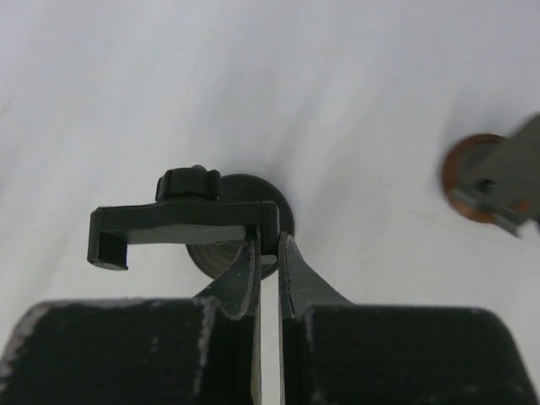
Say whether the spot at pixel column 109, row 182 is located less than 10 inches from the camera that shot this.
Nope.
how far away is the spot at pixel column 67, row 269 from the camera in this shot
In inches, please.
13.9 inches from the camera.
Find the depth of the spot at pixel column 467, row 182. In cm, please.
Somewhere near 29.9 centimetres.
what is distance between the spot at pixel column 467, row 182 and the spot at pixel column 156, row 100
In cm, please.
Roughly 33.5 centimetres in a straight line.
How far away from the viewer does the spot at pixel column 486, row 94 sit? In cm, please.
It's 35.5 centimetres away.
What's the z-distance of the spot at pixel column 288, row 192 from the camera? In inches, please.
13.9 inches or so.
